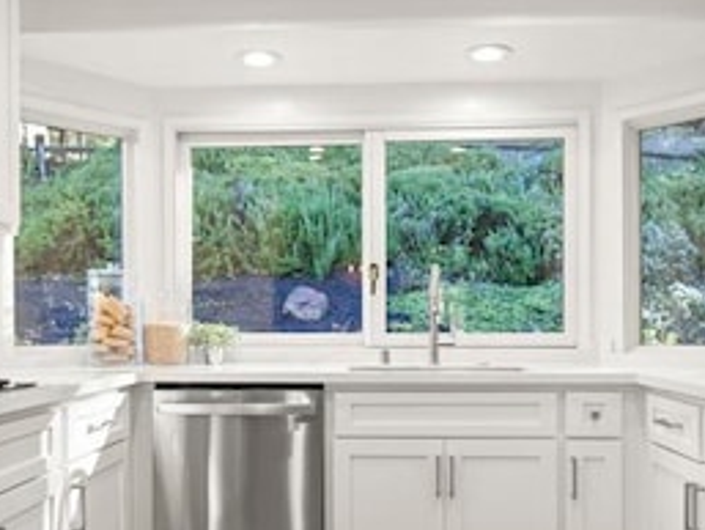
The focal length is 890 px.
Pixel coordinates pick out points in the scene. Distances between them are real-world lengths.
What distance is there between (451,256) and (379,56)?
96cm

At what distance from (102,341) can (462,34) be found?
188cm

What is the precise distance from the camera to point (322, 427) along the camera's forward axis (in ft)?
10.4

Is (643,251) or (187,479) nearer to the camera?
(187,479)

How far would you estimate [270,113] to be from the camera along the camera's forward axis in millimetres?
4106

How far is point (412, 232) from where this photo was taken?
409 cm

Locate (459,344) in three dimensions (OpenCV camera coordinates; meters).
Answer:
(0.48, 0.36, 3.97)

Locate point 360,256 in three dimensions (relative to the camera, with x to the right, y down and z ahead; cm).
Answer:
(3, -3, 409)

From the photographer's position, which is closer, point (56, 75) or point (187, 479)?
point (187, 479)

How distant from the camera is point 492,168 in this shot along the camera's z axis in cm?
410

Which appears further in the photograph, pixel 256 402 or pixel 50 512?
pixel 256 402

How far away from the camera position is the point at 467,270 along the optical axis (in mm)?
4045

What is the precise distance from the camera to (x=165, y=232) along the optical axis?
4050 millimetres

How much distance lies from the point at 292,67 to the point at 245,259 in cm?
89

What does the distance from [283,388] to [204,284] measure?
1055 mm

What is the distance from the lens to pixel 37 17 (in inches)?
129

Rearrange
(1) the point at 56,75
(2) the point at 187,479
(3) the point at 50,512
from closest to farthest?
(3) the point at 50,512
(2) the point at 187,479
(1) the point at 56,75

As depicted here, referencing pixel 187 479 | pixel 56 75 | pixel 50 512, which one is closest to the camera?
pixel 50 512

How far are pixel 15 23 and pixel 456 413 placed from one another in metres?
1.98

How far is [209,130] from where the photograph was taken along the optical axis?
13.5 ft

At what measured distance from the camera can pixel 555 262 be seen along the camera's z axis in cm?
403

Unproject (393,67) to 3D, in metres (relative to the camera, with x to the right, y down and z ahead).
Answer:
(0.17, -0.82, 3.81)

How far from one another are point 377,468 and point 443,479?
0.24m
